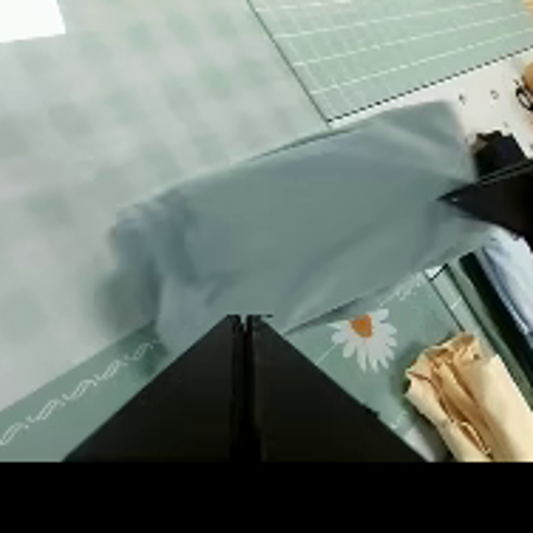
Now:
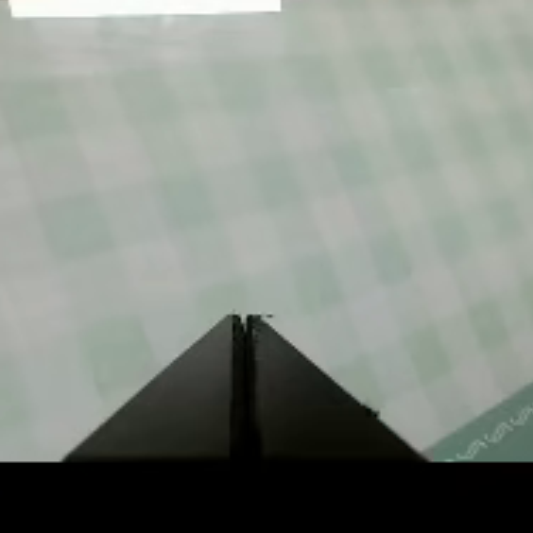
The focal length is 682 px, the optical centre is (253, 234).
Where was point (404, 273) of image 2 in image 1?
[57, 220]
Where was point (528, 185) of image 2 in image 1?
[184, 138]
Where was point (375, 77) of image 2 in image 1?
[18, 63]
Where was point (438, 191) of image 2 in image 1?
[89, 151]
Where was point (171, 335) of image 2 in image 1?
out of view
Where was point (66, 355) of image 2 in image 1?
out of view
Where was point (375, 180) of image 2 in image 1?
[22, 147]
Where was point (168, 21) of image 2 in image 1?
out of view
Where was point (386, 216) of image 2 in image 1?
[36, 176]
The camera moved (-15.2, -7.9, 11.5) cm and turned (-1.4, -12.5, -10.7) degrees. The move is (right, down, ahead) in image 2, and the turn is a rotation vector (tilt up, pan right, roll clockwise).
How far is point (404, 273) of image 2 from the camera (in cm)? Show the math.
Match in image 1: (57, 220)
Lens distortion: small
With the camera's turn undone = (57, 220) rotated by (1.4, 12.5, 10.7) degrees = (217, 183)
Disparity in x = 217 - 404 = -187 px
Pixels from centre = 217 - 253 = -36 px
Depth = (focal length * move right - pixels from centre * move ahead) / disparity = (682 * (-15.2) - (-36) * 11.5) / (-187) = (-10366.4 - (-414)) / (-187) = -9952.4 / (-187) = 53.2 cm
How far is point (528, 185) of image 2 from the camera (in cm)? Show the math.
Match in image 1: (184, 138)
Lens distortion: small
With the camera's turn undone = (184, 138) rotated by (1.4, 12.5, 10.7) degrees = (353, 123)
Disparity in x = 353 - 528 = -175 px
Pixels from centre = 353 - 253 = 100 px
Depth = (focal length * move right - pixels from centre * move ahead) / disparity = (682 * (-15.2) - 100 * 11.5) / (-175) = (-10366.4 - 1150) / (-175) = -11516.4 / (-175) = 65.8 cm
